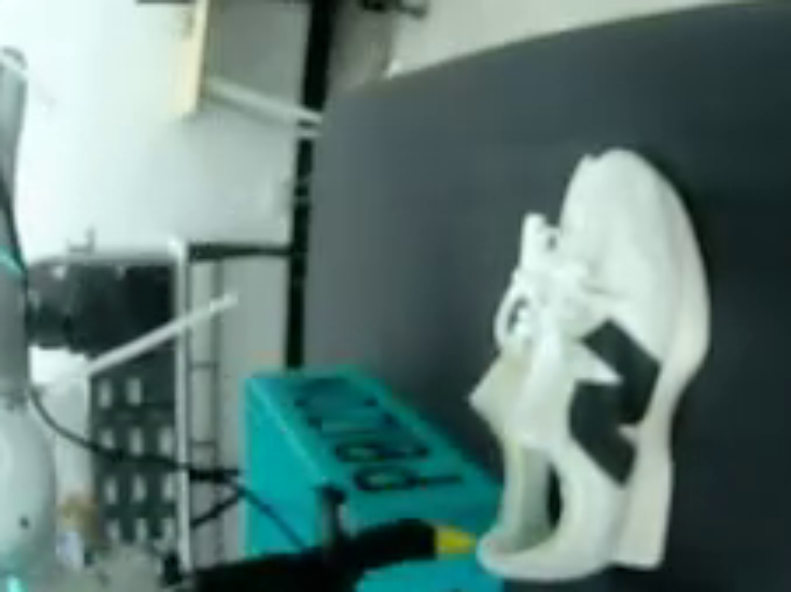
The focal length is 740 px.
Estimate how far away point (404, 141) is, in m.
0.85
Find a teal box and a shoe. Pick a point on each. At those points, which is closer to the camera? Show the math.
Teal box: at (320, 425), depth ≈ 76.7 cm
Shoe: at (607, 306), depth ≈ 43.9 cm
Depths: 43.9 < 76.7
Closer: shoe
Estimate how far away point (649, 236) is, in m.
0.43
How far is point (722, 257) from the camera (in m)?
0.44
